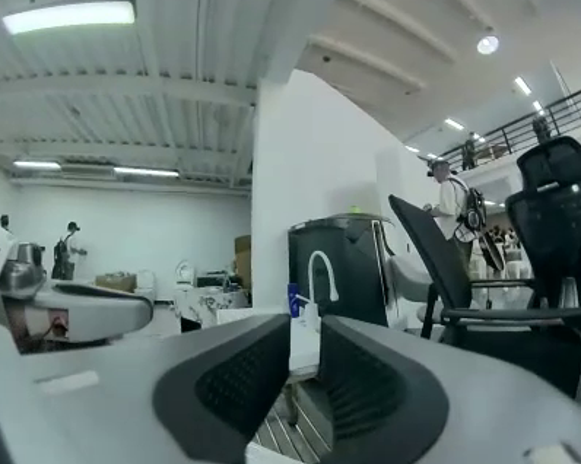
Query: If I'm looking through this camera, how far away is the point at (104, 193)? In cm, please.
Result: about 397.6 cm
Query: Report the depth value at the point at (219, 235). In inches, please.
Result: about 188.2 in
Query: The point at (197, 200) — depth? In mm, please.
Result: about 4693 mm
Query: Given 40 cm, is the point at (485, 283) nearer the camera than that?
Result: no
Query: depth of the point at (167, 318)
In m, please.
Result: about 3.538 m
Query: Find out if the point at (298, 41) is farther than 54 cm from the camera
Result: yes
